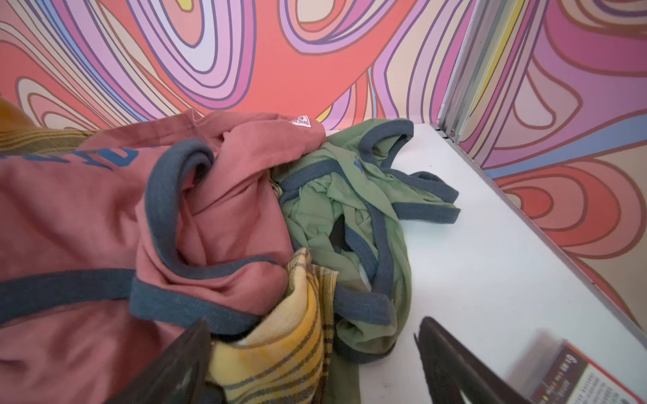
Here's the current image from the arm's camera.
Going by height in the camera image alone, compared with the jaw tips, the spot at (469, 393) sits lower.
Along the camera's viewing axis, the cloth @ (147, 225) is 125 mm out.
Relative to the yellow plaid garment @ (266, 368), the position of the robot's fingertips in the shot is higher.
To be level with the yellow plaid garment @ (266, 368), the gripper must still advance 8 mm.
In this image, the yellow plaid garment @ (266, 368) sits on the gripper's left.
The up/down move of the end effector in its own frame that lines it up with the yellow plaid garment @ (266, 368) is 38 mm down.
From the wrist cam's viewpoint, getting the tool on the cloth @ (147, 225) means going up.
